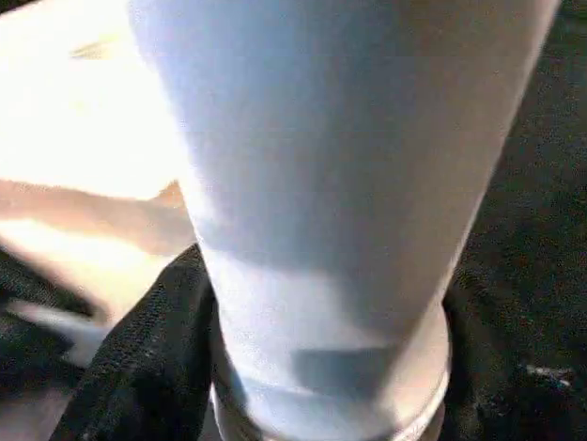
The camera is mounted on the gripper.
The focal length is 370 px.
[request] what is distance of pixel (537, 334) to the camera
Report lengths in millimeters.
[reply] 66 millimeters.
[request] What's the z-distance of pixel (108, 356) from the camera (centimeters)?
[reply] 6.4 centimeters.
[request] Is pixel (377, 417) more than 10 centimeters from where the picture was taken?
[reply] No.
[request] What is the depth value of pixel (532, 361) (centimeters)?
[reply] 6.3 centimeters.
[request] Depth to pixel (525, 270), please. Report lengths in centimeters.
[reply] 14.2 centimeters.
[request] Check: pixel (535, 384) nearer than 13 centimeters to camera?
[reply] Yes.
